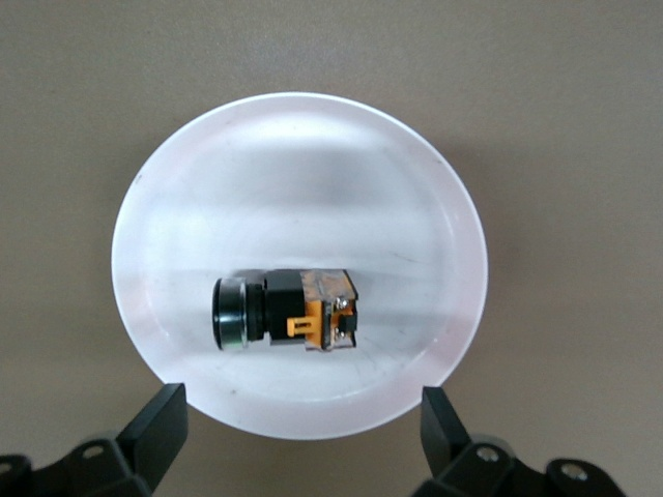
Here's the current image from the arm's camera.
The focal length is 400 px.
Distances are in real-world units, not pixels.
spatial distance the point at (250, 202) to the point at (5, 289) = 5.8 inches
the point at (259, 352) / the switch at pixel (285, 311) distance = 2.3 inches
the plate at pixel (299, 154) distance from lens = 7.7 inches
